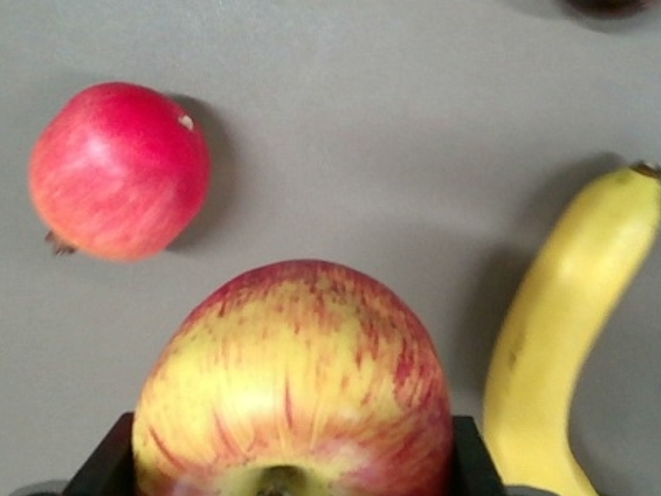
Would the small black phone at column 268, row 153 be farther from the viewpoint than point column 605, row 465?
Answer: I don't see a small black phone.
